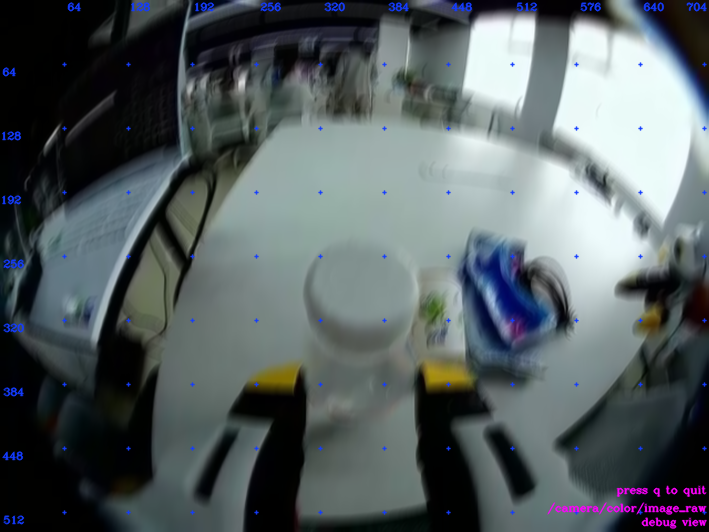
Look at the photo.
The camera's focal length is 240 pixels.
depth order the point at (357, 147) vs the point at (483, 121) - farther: The point at (483, 121)
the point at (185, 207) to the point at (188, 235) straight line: 50 cm
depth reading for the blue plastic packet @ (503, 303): 24 cm
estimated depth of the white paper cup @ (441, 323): 19 cm
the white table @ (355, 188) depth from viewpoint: 44 cm
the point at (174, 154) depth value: 19 cm
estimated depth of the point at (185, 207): 173 cm
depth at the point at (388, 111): 270 cm
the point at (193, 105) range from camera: 186 cm
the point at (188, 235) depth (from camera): 149 cm
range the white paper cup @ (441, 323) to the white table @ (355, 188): 33 cm
